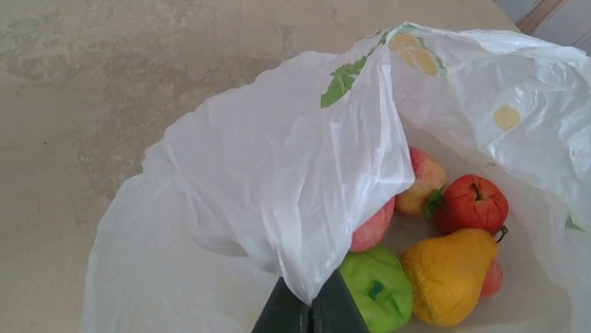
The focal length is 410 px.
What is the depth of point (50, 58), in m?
0.369
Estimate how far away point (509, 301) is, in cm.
37.0
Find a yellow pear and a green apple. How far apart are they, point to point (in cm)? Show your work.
Yellow pear: at (446, 266), depth ≈ 31.1 cm
Green apple: at (374, 274), depth ≈ 29.4 cm
Difference across the image ≈ 5.8 cm
Depth difference = 31.1 - 29.4 = 1.7 cm
Distance = sqrt(difference across the image^2 + depth difference^2) = sqrt(5.8^2 + 1.7^2) = 6.0 cm
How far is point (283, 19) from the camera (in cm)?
48.3
